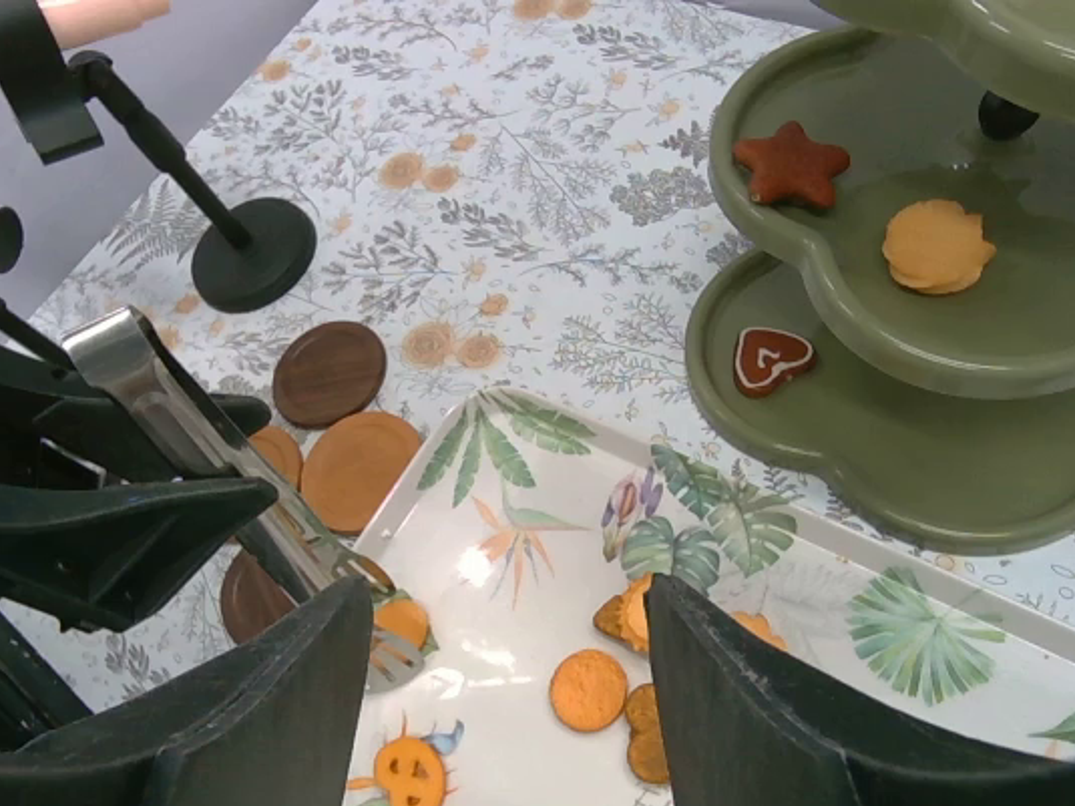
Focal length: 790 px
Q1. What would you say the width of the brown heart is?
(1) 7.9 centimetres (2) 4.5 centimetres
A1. (2)

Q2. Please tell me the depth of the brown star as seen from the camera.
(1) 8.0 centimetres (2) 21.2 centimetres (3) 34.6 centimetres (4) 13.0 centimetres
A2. (3)

